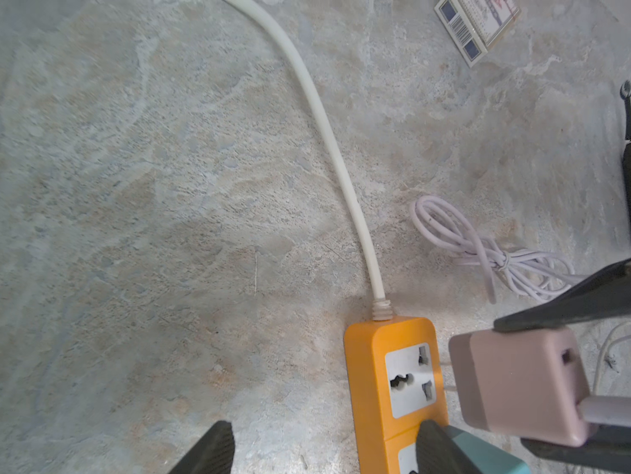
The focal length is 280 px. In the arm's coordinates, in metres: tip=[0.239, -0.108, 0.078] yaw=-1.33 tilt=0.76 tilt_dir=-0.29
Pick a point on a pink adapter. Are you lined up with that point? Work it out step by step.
Pink adapter: at (519, 385)
Going straight down, the gripper lands at: (273, 387)
Offset right in the picture ≈ 0.097 m
Offset up in the picture ≈ 0.005 m
Picture right, in the arm's axes = (cos(yaw), sin(yaw)) = (cos(-1.33), sin(-1.33)) = (0.238, -0.971)
Picture up, in the arm's axes = (-sin(yaw), cos(yaw)) = (0.971, 0.238)
Move = offset right · picture right + offset up · picture up = 0.097 · (0.238, -0.971) + 0.005 · (0.971, 0.238) = (0.028, -0.093) m
Target = tip + move = (0.239, -0.108) + (0.028, -0.093) = (0.267, -0.201) m
Length of the move = √(0.028² + (-0.093)²) = 0.097 m
Lined up (within 0.02 m)? 0.097 ≥ 0.02, so no
